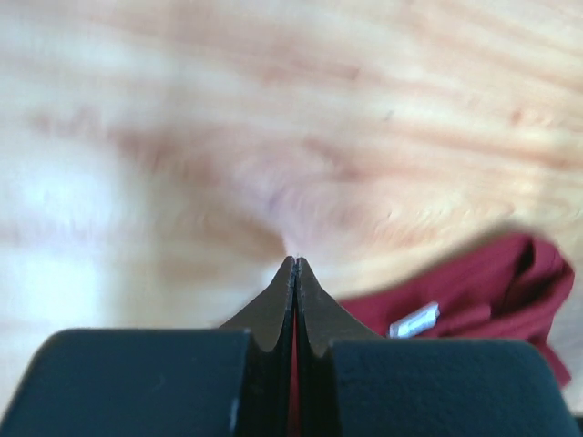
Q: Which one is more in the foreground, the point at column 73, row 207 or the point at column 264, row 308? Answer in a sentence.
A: When the point at column 73, row 207 and the point at column 264, row 308 are compared by distance to the camera, the closer is the point at column 264, row 308.
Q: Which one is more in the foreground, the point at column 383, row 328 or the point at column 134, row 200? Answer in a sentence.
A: When the point at column 383, row 328 and the point at column 134, row 200 are compared by distance to the camera, the closer is the point at column 134, row 200.
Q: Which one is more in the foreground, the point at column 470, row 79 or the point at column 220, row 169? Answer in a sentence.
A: When the point at column 470, row 79 and the point at column 220, row 169 are compared by distance to the camera, the closer is the point at column 220, row 169.
